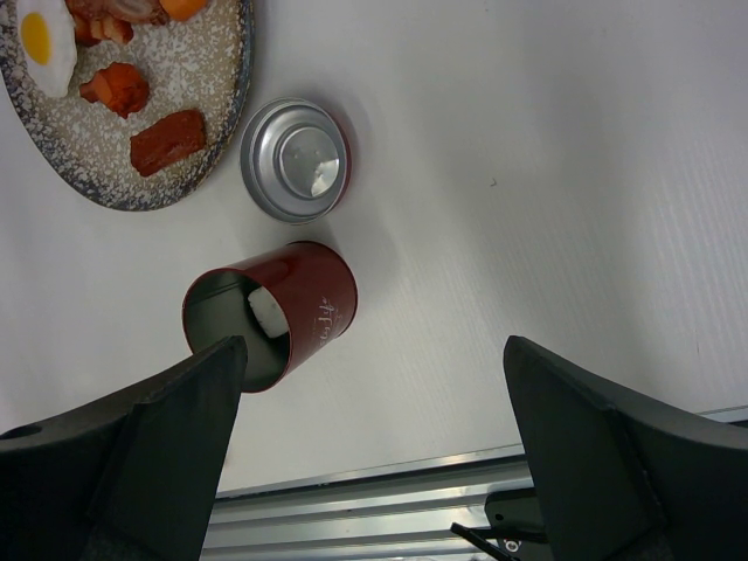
| the lid offset left or right of the jaws (m) | 0.061 to the left |
| gap fingertips the plate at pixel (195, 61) (m) | 0.315 |
| the fried egg distance (gripper tips) (m) | 0.419 |
| depth to the lid (m) | 0.350 |
